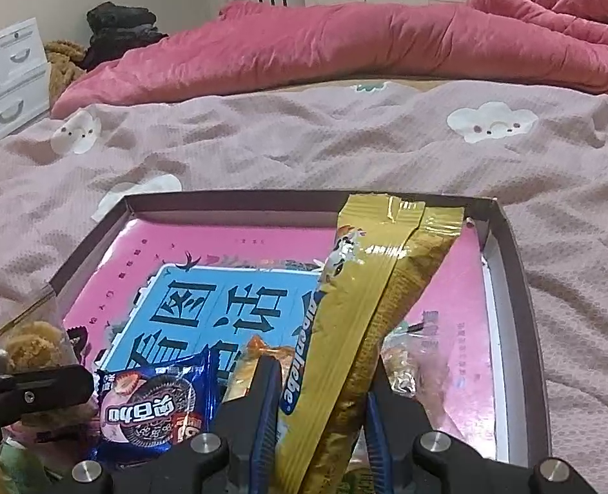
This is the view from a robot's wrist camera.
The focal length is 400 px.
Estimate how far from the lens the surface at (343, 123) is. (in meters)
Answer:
roughly 0.399 meters
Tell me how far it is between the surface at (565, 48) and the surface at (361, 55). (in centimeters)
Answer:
roughly 36.0 centimeters
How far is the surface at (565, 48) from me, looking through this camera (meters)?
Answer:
roughly 0.501 meters
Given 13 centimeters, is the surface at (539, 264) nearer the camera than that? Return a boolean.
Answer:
false
